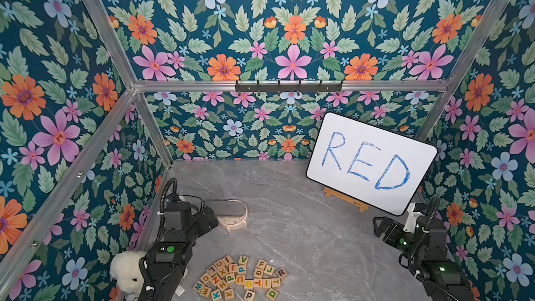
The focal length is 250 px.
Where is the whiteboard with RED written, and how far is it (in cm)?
(383, 169), 94.7 cm
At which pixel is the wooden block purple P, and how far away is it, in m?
(249, 296), 0.810 m
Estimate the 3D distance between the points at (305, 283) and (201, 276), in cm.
36.0
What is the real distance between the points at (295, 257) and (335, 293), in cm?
18.2
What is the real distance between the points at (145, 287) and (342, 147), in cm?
78.9
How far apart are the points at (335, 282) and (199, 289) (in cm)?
46.2
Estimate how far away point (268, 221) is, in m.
1.020
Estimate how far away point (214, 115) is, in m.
1.069
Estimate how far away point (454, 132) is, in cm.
95.3
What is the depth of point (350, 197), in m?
1.031
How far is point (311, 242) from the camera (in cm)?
96.1
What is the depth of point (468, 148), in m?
0.889
